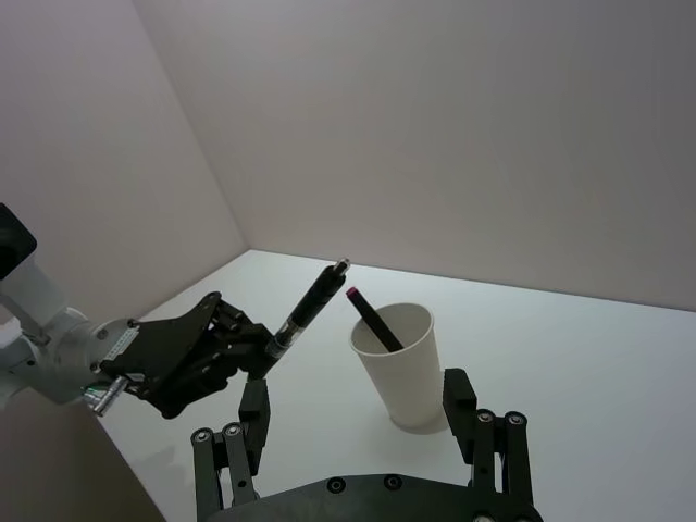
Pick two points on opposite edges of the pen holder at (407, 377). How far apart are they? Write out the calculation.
Actual span: about 13.1 cm
Edges: (388, 306), (407, 427)
Span in the image = sqrt((407 - 388)^2 + (427 - 306)^2) = 122 px
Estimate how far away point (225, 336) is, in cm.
28.6
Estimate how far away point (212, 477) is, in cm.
13.0
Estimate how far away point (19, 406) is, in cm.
82.1
